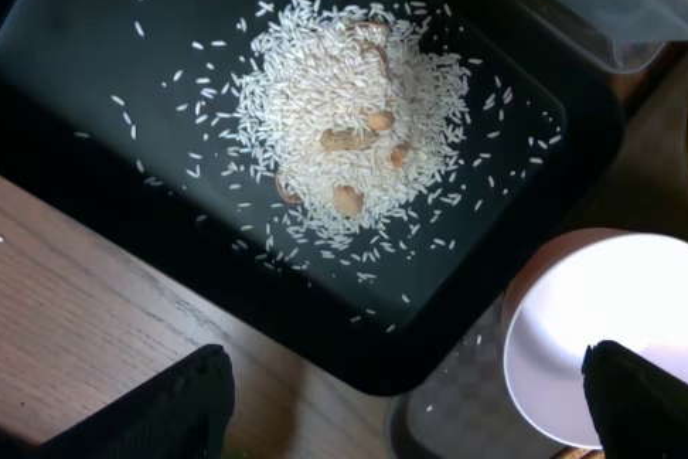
How far must I push the gripper forward so the fingertips line up with the black tray at pixel x=72, y=57 in centimetres? Roughly is fine. Digits only.
=> 15
Compute the lateral displacement of the black tray at pixel x=72, y=57 from the center of the fingertips. Use centimetres. Roughly is fine. Digits only. Positive means right.
=> -16
vertical offset of the black tray at pixel x=72, y=57 from the tool axis in the tool frame in centimetres? Roughly is fine. Digits only. Count up as positive.
=> 4
